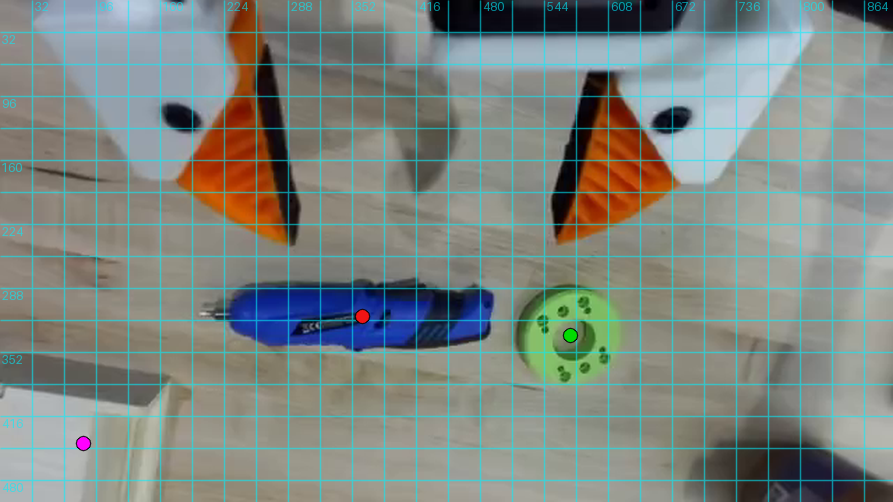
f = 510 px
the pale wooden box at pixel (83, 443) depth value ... 15 inches.
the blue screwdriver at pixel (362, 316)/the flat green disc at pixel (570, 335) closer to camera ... The blue screwdriver.
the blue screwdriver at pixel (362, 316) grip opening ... 2 inches.
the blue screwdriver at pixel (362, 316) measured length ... 9 inches.
